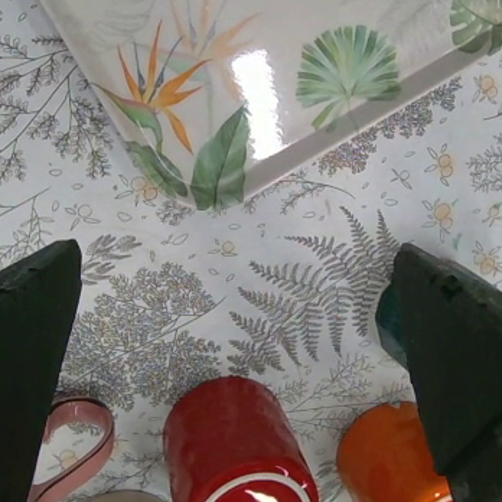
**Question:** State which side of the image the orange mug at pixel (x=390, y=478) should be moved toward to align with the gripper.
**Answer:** Left

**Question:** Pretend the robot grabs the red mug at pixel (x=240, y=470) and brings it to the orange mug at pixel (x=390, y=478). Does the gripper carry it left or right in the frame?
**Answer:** Right

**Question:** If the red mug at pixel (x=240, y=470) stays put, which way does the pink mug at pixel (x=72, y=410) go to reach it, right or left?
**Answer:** Right

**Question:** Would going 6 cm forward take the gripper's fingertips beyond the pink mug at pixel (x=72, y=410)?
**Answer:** Yes

